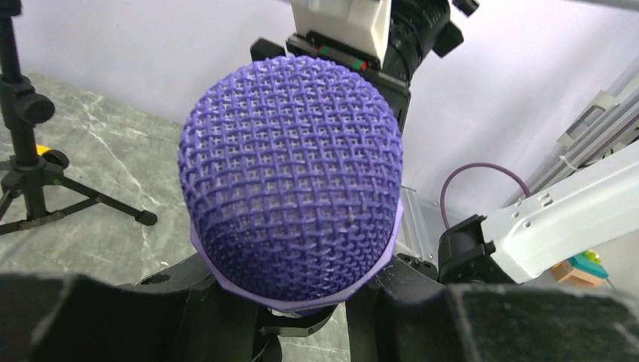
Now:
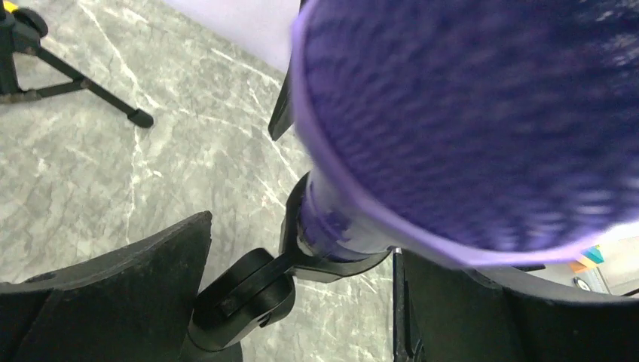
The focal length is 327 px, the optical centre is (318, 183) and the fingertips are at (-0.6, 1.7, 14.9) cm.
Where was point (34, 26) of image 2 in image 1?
[59, 162]
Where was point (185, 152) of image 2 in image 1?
[187, 240]
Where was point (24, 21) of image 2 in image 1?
[51, 160]
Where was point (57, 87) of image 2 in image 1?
[76, 205]
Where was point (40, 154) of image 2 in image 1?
[64, 264]
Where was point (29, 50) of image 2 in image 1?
[56, 182]
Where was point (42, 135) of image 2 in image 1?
[65, 247]
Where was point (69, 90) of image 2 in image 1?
[86, 206]
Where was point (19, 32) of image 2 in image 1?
[49, 169]
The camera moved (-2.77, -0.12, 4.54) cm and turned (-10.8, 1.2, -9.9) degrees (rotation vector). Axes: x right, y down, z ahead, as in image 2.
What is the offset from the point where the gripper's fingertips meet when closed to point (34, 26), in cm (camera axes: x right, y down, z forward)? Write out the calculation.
Same point in image 1: (59, 162)
Lens distortion: small
Without the rotation = (59, 162) rotated by (10.8, -1.2, 9.9) degrees = (49, 50)
Shift in y = 50 - 26 = 24 px
Pixels from centre = 50 - 183 = -133 px
Depth = (focal length * move down - pixels from centre * move ahead) / shift = (327 * (-0.12) - (-133) * 4.54) / 24 = (-39.24 - (-603.82)) / 24 = 564.58 / 24 = 23.5 cm
Right of the camera ~ -20.7 cm
Down from the camera ~ -11.4 cm
From the fingertips = (right, down, depth) - fingertips = (-20.7, -11.4, 23.5) - (-0.6, 1.7, 14.9) = (-20.1, -13.1, 8.6) cm
Between the fingers? no
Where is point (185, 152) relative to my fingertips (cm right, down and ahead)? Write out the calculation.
Same point in image 1: (187, 240)
Lens distortion: small
Without the rotation = (187, 240) rotated by (10.8, -1.2, 9.9) degrees = (178, 154)
Shift in x = 178 - 185 = -7 px, too small to triangulate
Depth ~ 33.2 cm
Right of the camera = (x - centre x) * depth / focal length = (185 - 318) * 33.2 / 327 = -13.5 cm
Down from the camera = (y - centre y) * depth / focal length = (152 - 183) * 33.2 / 327 = -3.1 cm
From the fingertips = (right, down, depth) - fingertips = (-13.5, -3.1, 33.2) - (-0.6, 1.7, 14.9) = (-12.9, -4.8, 18.3) cm
Between the fingers? no
